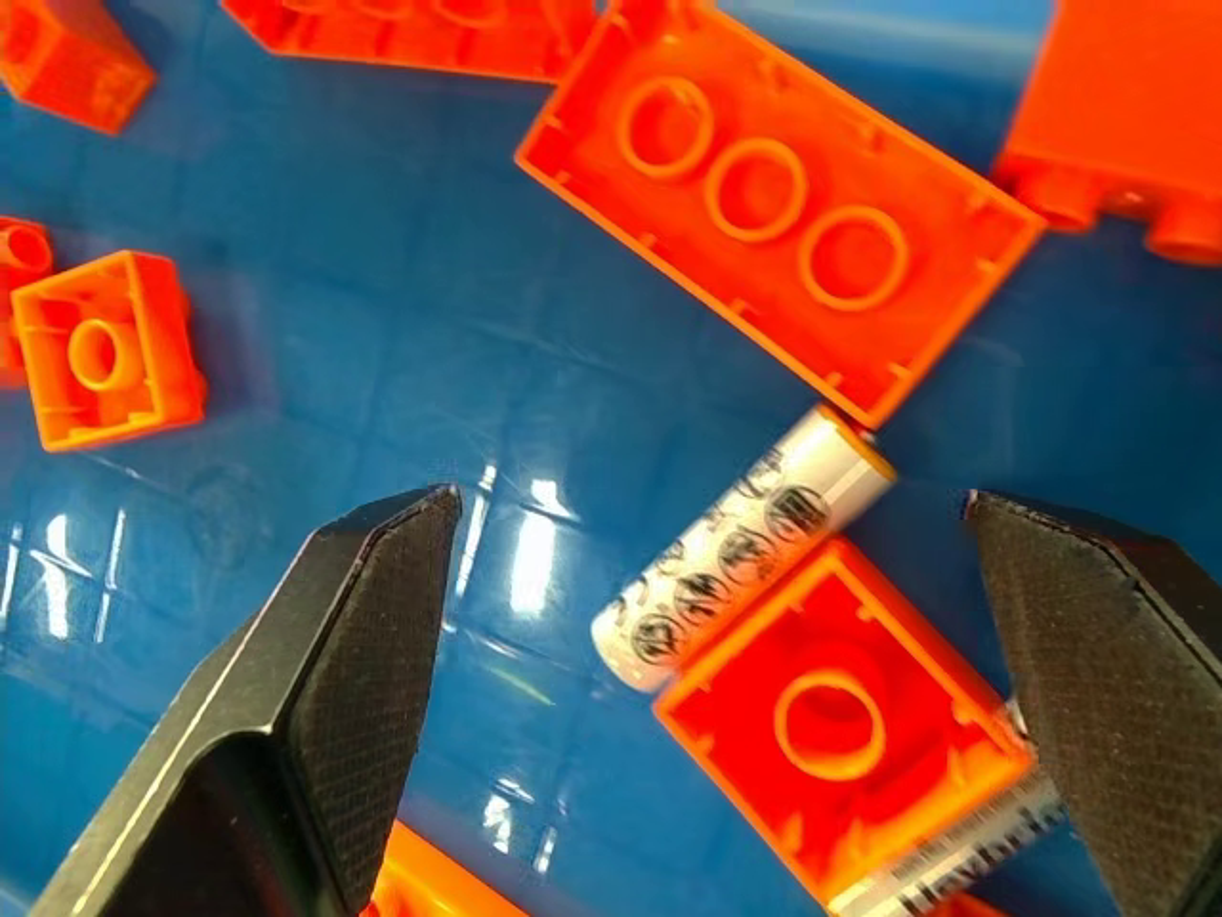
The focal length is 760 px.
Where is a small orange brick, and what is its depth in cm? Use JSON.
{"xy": [837, 719], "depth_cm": 10.2}
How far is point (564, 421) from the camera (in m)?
0.12
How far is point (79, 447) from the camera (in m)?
0.15
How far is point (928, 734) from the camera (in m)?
0.10
